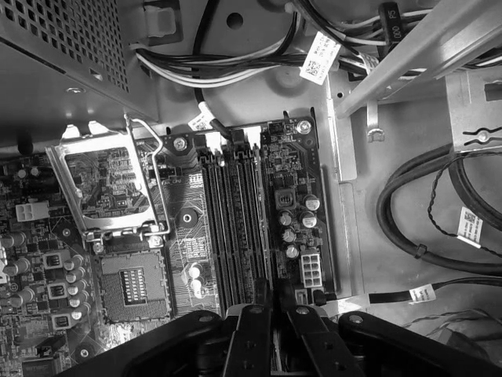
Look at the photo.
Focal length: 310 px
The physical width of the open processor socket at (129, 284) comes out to 41 millimetres.
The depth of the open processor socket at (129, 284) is 186 millimetres.
